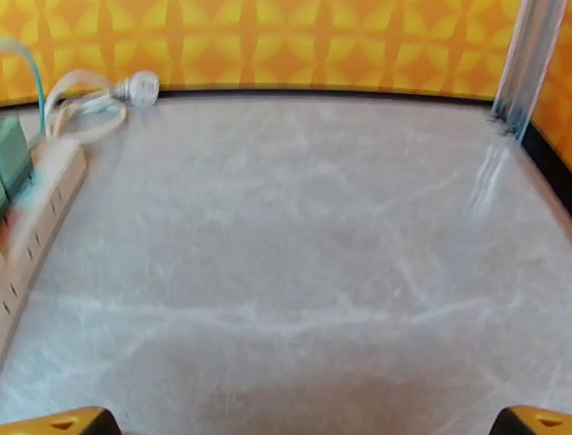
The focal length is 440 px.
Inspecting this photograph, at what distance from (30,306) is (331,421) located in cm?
18.7

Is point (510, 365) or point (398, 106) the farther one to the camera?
point (398, 106)

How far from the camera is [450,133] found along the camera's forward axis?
0.393m

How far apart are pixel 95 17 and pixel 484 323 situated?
443 millimetres

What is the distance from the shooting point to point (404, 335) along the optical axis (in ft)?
0.765

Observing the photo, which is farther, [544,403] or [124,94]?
[124,94]

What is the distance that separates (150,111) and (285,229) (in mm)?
202

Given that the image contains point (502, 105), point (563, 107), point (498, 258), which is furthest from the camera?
point (502, 105)

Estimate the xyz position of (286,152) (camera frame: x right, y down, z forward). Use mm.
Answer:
(0, -52, 352)

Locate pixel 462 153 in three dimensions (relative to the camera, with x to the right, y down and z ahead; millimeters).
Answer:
(159, -57, 369)

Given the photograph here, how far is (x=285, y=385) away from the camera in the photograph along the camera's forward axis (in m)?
0.209

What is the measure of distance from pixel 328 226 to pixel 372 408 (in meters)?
0.129

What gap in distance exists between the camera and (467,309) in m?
0.247

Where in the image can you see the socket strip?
(33,210)

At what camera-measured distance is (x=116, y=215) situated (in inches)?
11.42

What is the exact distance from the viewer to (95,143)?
0.356m

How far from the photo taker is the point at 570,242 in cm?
29.4

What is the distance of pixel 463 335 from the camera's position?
0.233m
